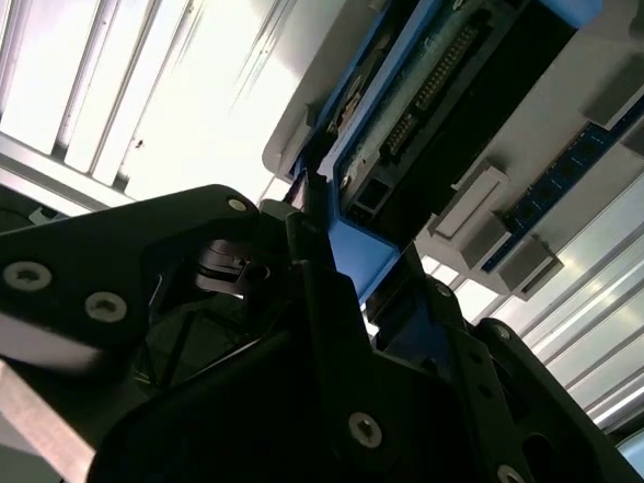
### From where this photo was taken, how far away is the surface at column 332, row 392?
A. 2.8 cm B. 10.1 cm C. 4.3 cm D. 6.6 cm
D

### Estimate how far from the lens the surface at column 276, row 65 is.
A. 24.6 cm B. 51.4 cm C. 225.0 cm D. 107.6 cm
A

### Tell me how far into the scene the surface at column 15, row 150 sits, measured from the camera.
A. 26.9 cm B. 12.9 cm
A

